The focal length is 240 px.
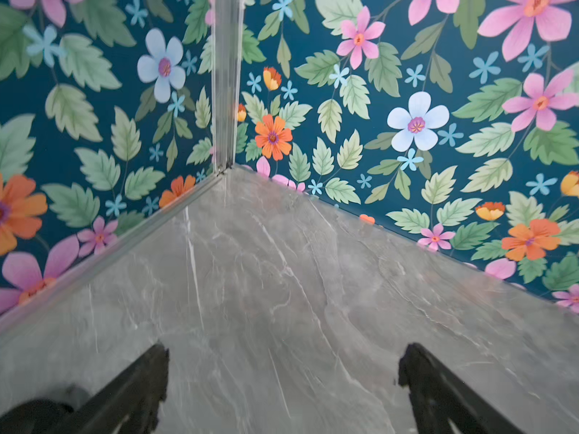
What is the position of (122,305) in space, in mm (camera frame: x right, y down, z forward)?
(-188, 93, 275)

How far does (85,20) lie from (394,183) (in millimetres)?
454

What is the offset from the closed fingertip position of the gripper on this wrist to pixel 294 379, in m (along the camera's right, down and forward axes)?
(0.005, 0.107, 0.157)

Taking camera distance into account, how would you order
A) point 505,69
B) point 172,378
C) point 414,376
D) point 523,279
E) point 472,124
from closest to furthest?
point 414,376 → point 172,378 → point 505,69 → point 472,124 → point 523,279

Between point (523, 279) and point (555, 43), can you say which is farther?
point (523, 279)

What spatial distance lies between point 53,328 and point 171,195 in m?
0.25

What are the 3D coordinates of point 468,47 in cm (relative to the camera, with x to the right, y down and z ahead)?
(23.2, -20.6, 31.5)

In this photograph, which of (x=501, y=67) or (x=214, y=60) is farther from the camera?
(x=214, y=60)

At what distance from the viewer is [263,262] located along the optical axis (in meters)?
0.35

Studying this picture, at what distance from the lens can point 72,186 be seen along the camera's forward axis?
0.31 meters

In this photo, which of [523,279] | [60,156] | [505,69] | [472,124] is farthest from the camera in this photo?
[523,279]

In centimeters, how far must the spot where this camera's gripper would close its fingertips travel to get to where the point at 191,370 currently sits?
19.8

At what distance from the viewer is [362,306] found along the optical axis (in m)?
0.33

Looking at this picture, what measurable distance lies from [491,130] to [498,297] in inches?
9.80

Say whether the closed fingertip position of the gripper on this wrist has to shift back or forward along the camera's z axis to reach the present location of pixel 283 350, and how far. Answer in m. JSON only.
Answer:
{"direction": "forward", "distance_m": 0.175}

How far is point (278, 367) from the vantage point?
0.26 meters

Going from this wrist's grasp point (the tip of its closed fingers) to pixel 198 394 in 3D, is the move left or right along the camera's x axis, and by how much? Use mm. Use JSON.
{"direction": "left", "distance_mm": 87}

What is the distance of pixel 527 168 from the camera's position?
1.132 ft

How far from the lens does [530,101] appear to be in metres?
0.32

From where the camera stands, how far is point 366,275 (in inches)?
14.61

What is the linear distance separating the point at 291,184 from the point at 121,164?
29.2 centimetres

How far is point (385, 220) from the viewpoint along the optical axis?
461 millimetres

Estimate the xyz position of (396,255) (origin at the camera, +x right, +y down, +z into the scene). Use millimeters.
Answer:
(183, 63, 417)

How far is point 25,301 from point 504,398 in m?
0.58

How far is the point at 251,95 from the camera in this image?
45.9 centimetres

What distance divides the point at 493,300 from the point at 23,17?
65.5 centimetres

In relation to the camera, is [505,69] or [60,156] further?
[505,69]
